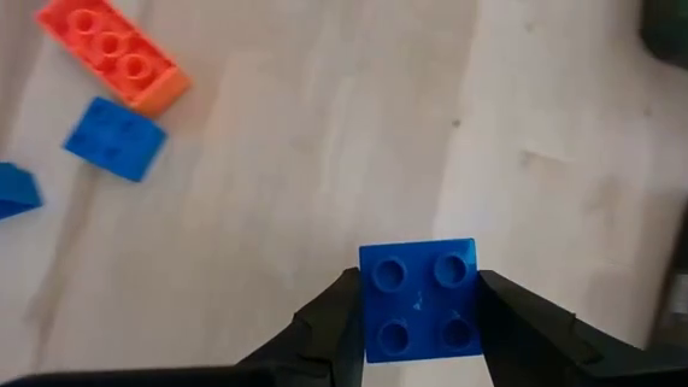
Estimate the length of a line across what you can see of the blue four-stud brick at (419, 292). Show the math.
Physical span ≈ 3.0 cm
Endpoints: (416, 241), (424, 360)
Span in pixels = √((424 − 416)² + (360 − 241)²) = 119 px
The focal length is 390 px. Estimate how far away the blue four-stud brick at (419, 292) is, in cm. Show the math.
Distance = focal length × physical span ÷ span in pixels = 390 × 3.0 ÷ 119 = 9.8 cm
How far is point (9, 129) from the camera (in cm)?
20.5
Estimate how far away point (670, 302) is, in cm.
24.4
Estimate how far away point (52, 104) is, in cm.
20.9
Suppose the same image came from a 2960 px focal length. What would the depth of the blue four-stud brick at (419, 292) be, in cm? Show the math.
Distance = focal length × physical span ÷ span in pixels = 2960 × 3.0 ÷ 119 = 74.6 cm
